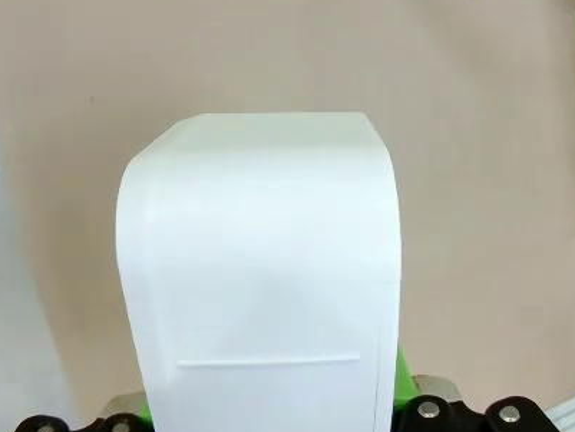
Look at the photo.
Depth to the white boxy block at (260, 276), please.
~3.3 inches

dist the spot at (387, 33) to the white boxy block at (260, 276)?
~12.7 inches

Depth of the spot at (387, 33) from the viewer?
~14.3 inches

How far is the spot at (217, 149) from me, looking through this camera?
~3.5 inches

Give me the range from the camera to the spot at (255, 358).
~3.5 inches

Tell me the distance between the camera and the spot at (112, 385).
~15.0 inches

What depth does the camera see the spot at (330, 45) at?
~14.1 inches

